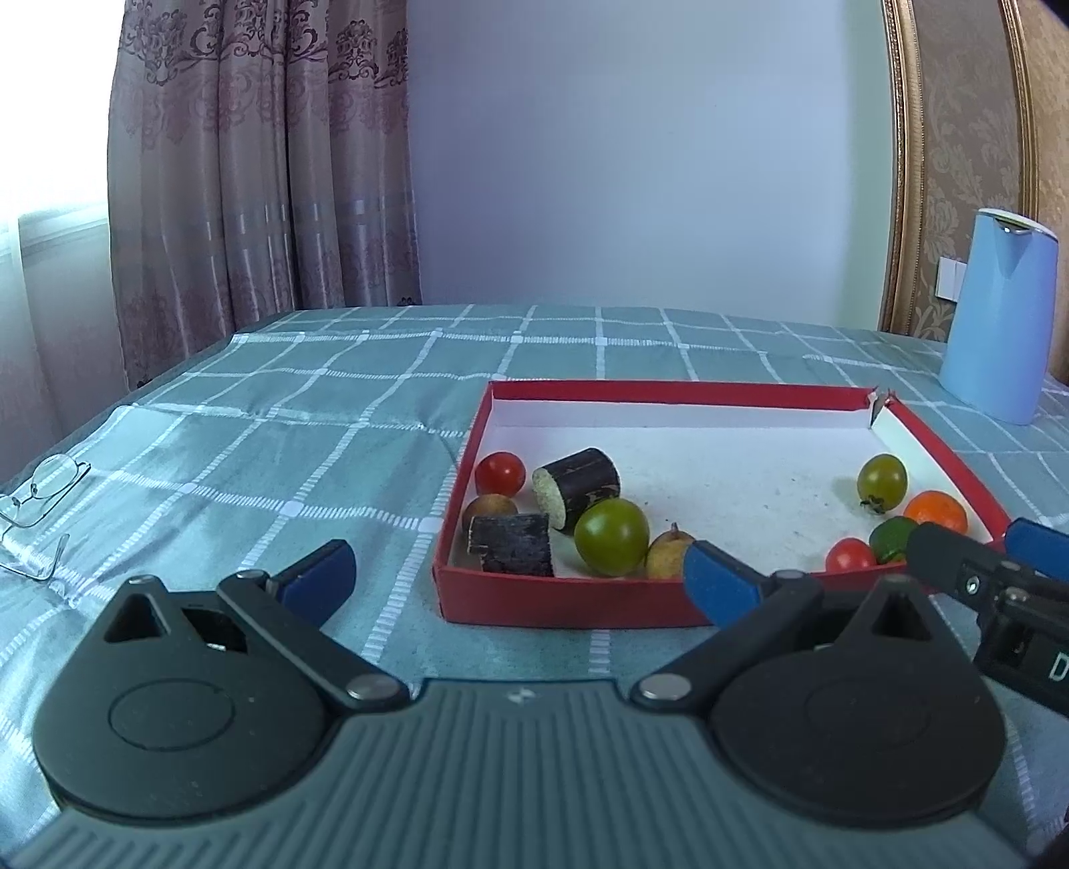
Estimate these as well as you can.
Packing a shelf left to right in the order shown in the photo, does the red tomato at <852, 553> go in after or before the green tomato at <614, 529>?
after
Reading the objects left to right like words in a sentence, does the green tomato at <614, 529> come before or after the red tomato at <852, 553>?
before
